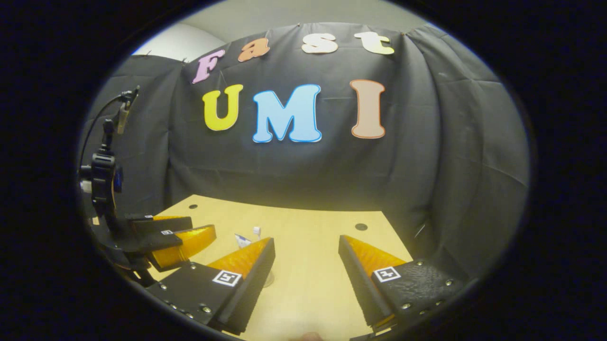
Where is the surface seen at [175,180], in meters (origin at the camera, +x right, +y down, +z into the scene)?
(-1.016, 0.048, 0.883)

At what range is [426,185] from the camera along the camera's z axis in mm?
544

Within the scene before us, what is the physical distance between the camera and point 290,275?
1.057 ft

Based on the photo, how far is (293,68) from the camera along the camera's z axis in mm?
587

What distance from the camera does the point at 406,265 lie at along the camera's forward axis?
2.54 inches

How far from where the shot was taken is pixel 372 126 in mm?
564

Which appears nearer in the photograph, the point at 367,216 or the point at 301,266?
the point at 301,266

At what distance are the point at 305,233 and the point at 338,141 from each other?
44.1 centimetres

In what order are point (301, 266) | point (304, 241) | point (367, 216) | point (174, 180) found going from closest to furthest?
point (301, 266), point (304, 241), point (367, 216), point (174, 180)

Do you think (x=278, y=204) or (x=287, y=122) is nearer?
(x=287, y=122)

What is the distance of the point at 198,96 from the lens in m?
0.714

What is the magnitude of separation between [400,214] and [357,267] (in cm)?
69.4

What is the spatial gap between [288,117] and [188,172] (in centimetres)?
83.3

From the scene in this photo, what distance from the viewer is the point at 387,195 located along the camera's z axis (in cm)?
63.4

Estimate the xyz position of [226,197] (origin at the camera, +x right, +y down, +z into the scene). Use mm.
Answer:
(-478, 161, 852)

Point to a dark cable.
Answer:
[96,117]

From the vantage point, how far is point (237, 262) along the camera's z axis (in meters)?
0.090

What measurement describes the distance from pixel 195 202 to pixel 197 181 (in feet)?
0.788
